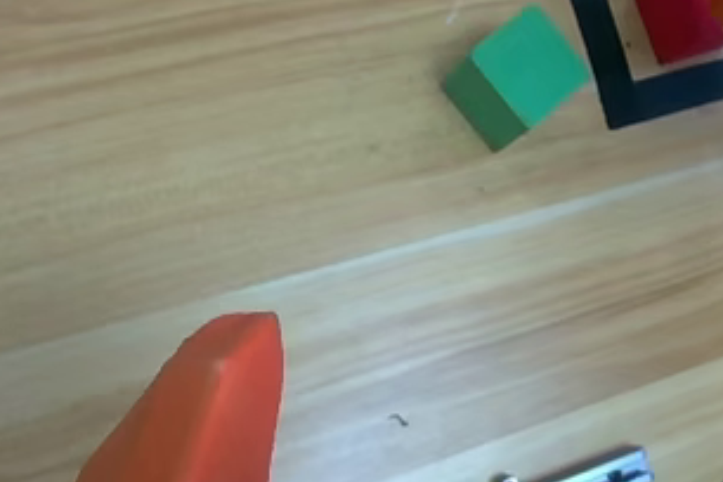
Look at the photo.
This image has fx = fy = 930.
Which horizontal direction in the image must a gripper holding the red cube at (681, 22) go to deliver it to the green cube at (523, 69), left or right? left
Which side of the red cube at (681, 22), right or left as the camera sees it, would you poke so that it slides farther from the green cube at (523, 69)? left
